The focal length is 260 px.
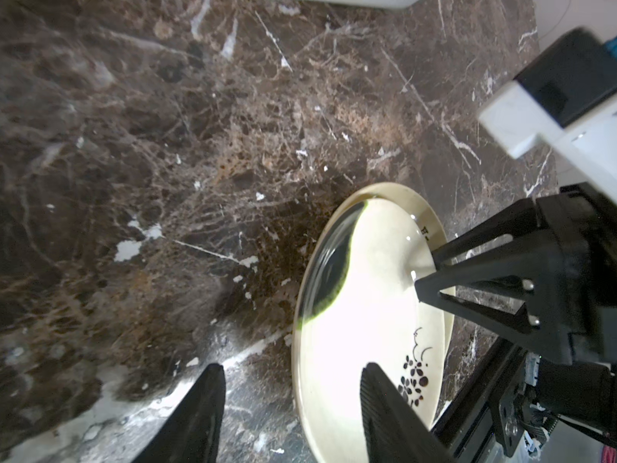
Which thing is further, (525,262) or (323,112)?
(323,112)

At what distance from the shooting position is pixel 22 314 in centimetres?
8.8

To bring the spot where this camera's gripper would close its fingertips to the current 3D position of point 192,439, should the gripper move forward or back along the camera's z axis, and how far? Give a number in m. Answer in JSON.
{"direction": "back", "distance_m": 0.029}

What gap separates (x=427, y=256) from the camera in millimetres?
212

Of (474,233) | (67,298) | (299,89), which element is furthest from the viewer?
(474,233)

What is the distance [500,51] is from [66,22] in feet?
1.44

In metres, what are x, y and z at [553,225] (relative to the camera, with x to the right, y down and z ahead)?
(0.129, -0.003, 0.146)

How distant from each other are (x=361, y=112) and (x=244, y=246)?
128 mm

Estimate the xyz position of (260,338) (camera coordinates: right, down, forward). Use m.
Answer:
(-0.027, 0.055, 0.142)

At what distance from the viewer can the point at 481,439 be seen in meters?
0.28

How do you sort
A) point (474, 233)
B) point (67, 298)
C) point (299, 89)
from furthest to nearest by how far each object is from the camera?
point (474, 233) > point (299, 89) > point (67, 298)

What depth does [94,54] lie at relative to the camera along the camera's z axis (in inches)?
4.03

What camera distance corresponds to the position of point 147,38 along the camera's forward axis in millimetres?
114

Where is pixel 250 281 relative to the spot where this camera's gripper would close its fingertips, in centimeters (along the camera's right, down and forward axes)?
(-2.5, -2.5, 4.6)

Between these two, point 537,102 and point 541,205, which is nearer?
point 537,102

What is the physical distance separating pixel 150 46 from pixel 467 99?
302 mm

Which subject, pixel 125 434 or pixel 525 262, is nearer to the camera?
pixel 125 434

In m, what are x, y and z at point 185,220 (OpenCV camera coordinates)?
(-0.059, -0.005, 0.121)

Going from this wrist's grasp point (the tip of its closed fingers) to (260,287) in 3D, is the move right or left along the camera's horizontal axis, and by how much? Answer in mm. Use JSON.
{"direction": "left", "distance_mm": 20}

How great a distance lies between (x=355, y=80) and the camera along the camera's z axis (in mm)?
190

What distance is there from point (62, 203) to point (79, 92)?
4.3 centimetres

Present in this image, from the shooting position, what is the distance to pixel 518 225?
0.18m

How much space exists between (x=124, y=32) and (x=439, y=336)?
264 mm

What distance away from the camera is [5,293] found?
0.09 m

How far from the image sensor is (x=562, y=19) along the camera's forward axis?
451 millimetres

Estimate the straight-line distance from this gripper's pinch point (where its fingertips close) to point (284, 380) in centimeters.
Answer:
6.4

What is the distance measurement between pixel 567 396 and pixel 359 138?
13.87 inches
